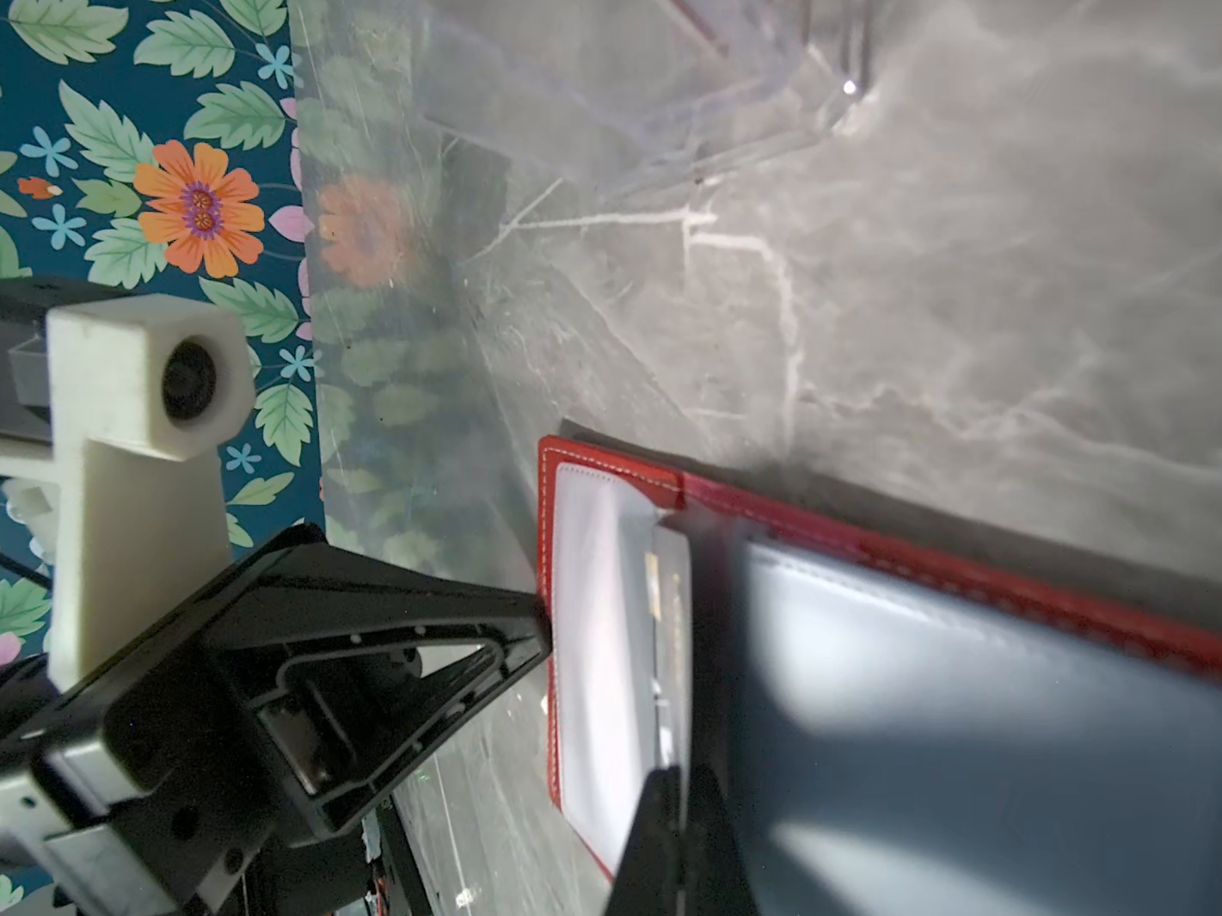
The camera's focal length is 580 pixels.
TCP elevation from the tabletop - 0.8 inches
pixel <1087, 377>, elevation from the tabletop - 0.0 inches
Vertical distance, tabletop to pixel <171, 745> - 3.4 inches
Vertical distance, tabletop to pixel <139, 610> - 3.6 inches
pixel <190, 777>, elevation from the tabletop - 3.4 inches
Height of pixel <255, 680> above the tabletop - 2.8 inches
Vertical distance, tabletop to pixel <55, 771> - 4.1 inches
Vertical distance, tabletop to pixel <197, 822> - 3.3 inches
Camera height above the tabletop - 2.9 inches
